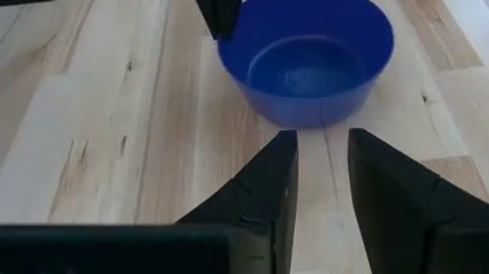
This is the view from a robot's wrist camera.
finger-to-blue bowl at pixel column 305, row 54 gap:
20 cm.
